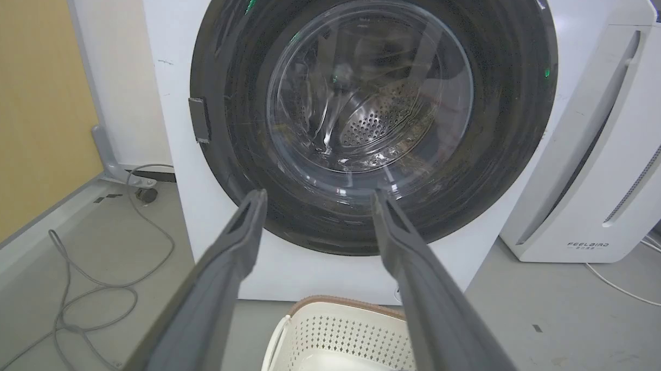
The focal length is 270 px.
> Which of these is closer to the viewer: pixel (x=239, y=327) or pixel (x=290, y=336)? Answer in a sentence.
Between pixel (x=239, y=327) and pixel (x=290, y=336), the one closer to the camera is pixel (x=290, y=336).
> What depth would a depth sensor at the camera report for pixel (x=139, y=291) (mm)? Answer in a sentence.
Pixel (x=139, y=291) is at a depth of 643mm.
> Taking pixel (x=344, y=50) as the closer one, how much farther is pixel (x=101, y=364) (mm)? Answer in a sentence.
Pixel (x=101, y=364) is more remote from the camera than pixel (x=344, y=50) by 117mm.
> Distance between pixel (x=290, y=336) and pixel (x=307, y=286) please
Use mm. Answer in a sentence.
Taking depth into account, pixel (x=290, y=336) and pixel (x=307, y=286) are 125mm apart.
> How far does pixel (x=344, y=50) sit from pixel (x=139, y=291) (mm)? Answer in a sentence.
The Euclidean distance from pixel (x=139, y=291) to pixel (x=344, y=50) measures 732mm.
